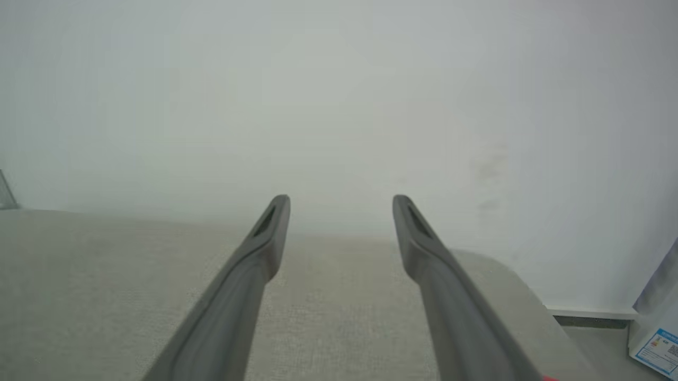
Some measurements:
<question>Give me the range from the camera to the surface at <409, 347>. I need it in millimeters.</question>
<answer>The camera is 289 mm from the surface at <409, 347>.</answer>
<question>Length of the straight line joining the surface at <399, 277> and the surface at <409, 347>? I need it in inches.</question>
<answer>It comes to 4.8 in.</answer>
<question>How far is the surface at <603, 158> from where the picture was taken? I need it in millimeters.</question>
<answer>Estimated at 557 mm.</answer>
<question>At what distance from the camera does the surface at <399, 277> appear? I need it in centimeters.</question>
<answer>The depth is 40.2 cm.</answer>
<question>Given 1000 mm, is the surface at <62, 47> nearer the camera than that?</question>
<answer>Yes</answer>
